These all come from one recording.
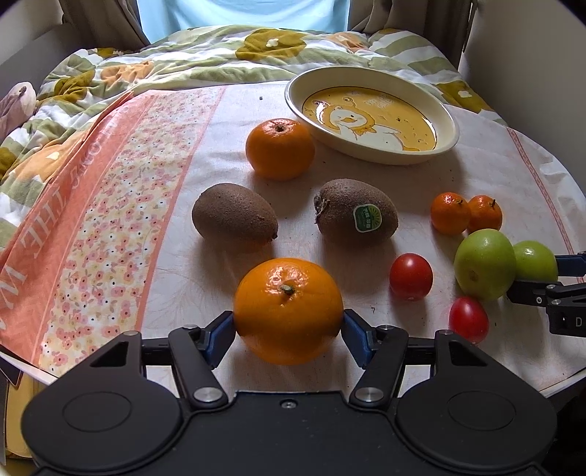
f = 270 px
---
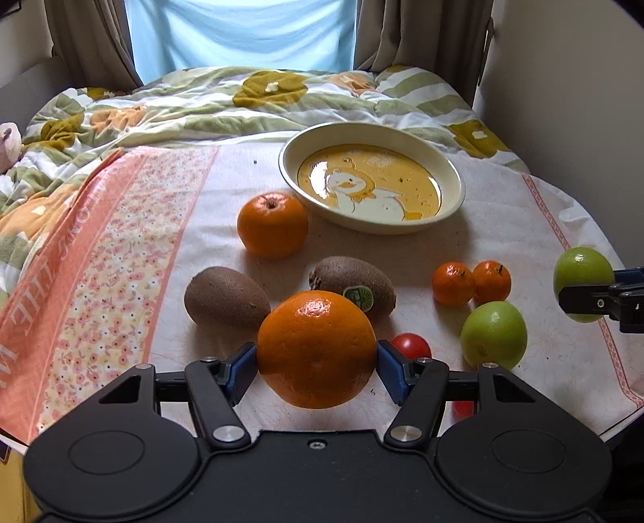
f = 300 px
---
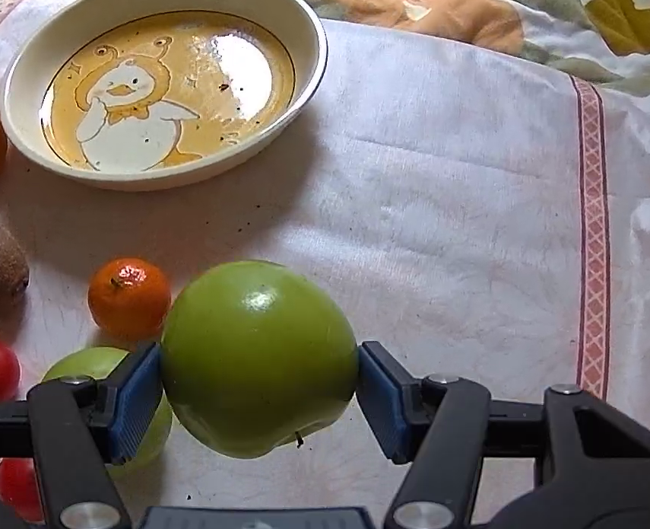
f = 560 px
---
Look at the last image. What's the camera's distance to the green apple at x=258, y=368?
120 mm from the camera.
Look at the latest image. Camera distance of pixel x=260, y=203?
295 mm, roughly.
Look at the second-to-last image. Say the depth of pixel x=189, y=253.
Looks like 257 mm.
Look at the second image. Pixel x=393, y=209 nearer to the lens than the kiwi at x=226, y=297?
No
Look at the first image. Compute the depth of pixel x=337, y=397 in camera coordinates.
61 mm, roughly.
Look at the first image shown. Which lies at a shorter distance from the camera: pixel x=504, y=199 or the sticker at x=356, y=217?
Pretty sure it's the sticker at x=356, y=217.
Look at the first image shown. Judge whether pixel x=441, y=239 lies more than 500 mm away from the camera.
No
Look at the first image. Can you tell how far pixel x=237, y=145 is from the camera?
Estimated at 264 mm.
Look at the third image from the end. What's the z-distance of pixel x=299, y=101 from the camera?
Somewhere near 278 mm.
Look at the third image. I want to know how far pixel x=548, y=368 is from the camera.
I'd say 251 mm.
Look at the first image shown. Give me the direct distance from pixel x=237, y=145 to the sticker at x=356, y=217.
It comes to 161 mm.
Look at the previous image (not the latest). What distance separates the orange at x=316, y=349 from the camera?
Around 125 mm.
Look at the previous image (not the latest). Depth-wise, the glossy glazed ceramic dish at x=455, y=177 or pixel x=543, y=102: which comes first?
Going with the glossy glazed ceramic dish at x=455, y=177.
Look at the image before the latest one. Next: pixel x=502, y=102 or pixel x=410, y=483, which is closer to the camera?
The closer one is pixel x=410, y=483.
